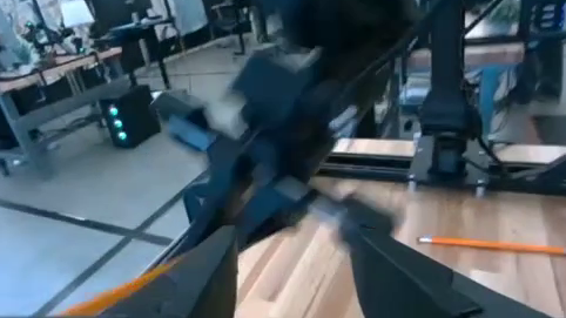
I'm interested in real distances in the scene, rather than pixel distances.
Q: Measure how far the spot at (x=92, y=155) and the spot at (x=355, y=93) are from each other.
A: 3.782 meters
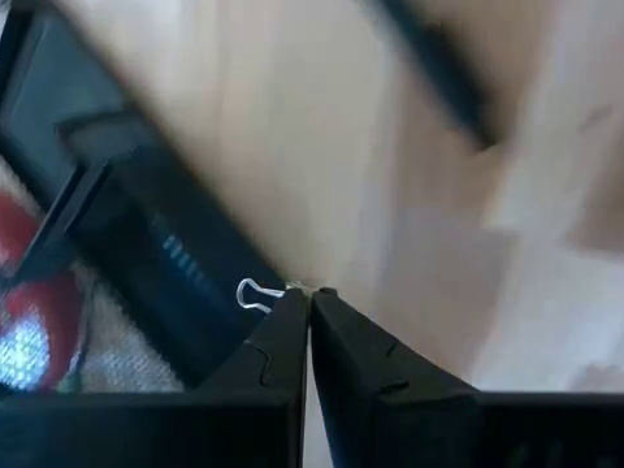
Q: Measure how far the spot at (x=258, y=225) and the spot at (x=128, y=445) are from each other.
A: 0.153 meters
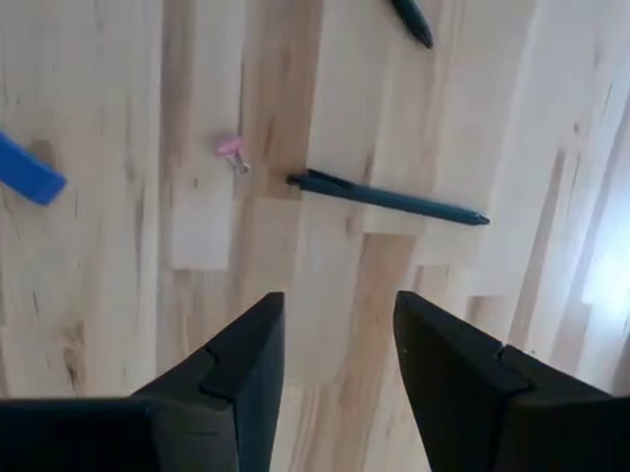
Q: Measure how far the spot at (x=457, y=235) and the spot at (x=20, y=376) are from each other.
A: 0.305 meters
